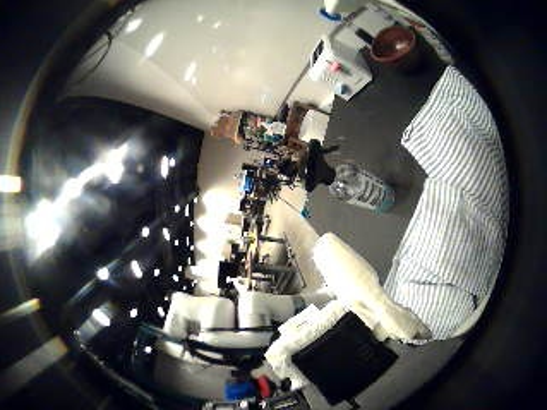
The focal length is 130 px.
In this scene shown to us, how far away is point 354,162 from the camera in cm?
36.0

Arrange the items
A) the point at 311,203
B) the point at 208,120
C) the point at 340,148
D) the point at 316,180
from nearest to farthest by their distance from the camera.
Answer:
the point at 316,180
the point at 340,148
the point at 311,203
the point at 208,120

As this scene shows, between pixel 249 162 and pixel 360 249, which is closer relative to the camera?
pixel 360 249

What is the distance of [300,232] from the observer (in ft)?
7.507

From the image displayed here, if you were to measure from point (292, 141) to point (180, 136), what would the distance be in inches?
178.76

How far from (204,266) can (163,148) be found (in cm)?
581.3

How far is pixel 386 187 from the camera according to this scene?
210 mm

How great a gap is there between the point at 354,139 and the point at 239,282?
1.874 metres

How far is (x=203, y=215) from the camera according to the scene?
565.3cm

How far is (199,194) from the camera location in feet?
17.909

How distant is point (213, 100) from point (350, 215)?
2258 millimetres

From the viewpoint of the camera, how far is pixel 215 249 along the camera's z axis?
5.904 m

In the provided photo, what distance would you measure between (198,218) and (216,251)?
72.33 inches

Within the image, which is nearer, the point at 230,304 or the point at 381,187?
the point at 381,187

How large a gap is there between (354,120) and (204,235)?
22.174ft

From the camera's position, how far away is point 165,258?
3.947 meters

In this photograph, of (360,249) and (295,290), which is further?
(295,290)

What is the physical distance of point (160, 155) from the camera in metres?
2.918

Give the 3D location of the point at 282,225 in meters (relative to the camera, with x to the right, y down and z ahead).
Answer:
(0.222, 0.532, 3.337)

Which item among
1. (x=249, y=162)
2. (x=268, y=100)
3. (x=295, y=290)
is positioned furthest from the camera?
(x=249, y=162)

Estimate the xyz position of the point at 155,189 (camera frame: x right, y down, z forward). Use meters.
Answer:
(-3.608, -0.447, 3.066)

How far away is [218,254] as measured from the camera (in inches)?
233.60

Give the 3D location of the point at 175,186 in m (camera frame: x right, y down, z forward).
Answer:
(-3.620, -0.680, 4.081)
